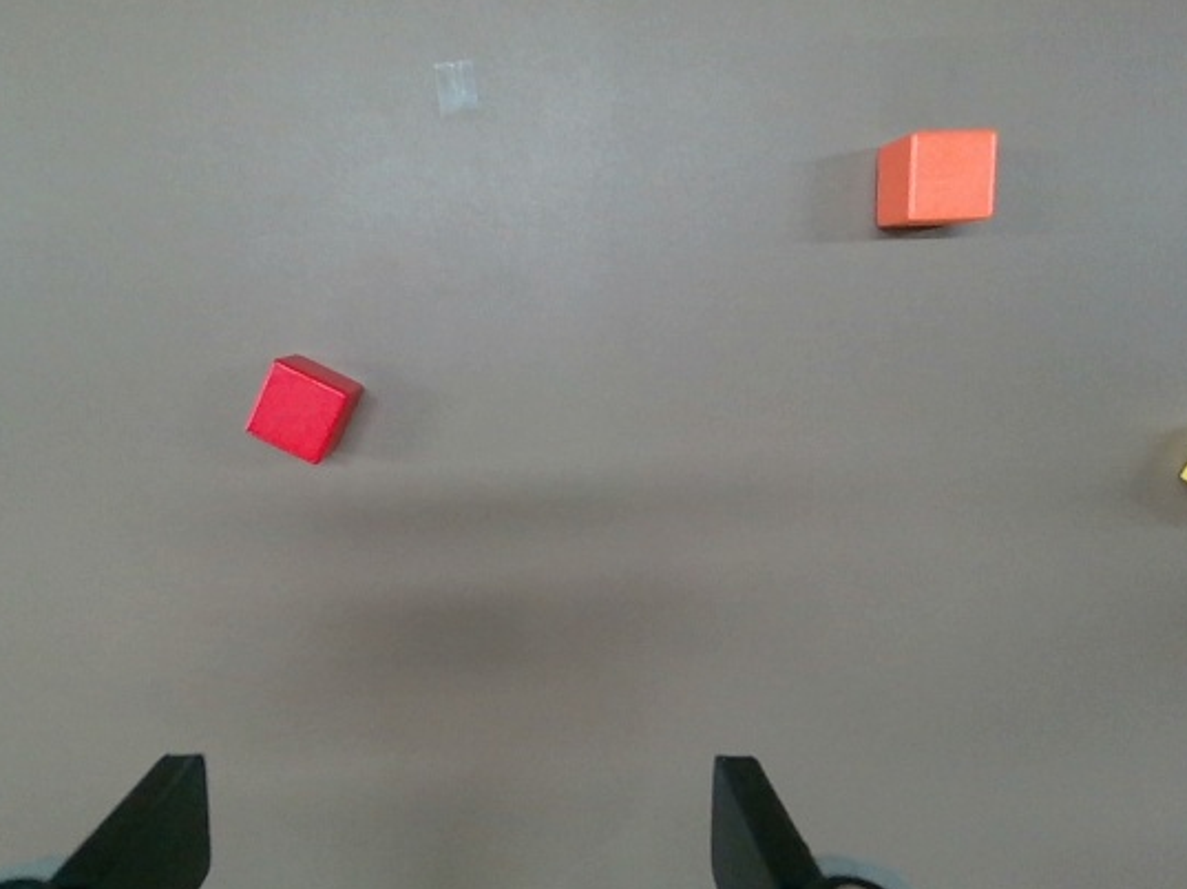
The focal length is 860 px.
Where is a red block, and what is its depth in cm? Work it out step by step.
Position in the image: (306, 403)
Edges: (283, 448), (323, 367)
Size in pixels = √((323 − 283)² + (448 − 367)²) = 90 px
Actual size ≈ 5.5 cm
Depth = focal length × actual size / size in pixels = 860 × 5.5 / 90 = 52.6 cm
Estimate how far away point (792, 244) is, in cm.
54.3
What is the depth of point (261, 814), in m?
0.62
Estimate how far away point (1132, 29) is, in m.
0.52
